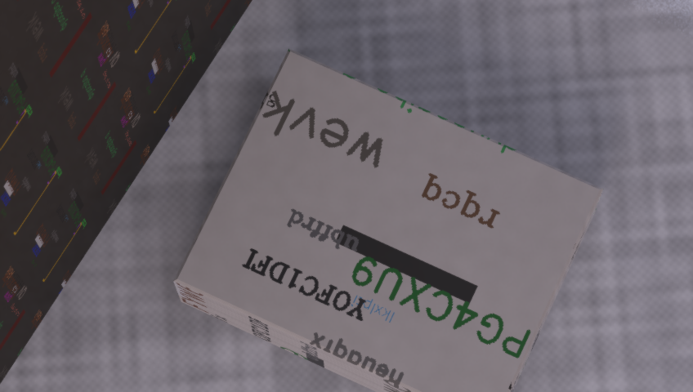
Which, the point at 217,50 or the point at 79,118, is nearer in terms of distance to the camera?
the point at 79,118

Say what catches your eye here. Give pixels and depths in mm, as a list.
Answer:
- box (385, 238): 657 mm

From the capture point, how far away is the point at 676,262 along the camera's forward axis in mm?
684

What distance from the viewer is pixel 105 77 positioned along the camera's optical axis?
604 millimetres

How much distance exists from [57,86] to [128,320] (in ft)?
0.41

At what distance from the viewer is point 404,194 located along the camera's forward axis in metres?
0.66

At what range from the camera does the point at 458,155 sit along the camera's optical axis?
66.2 cm

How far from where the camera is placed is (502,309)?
65.2 centimetres

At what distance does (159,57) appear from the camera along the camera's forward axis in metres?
0.64

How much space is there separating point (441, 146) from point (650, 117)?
0.221 feet

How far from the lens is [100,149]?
25.12 inches

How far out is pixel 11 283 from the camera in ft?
2.06

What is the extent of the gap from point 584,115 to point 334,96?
7.5 cm

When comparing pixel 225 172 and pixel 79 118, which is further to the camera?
pixel 225 172

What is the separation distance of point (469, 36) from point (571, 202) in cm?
6.7

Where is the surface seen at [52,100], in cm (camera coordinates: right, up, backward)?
(-6.7, 2.2, -57.2)

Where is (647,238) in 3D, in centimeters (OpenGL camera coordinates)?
(8.3, -1.2, -68.6)
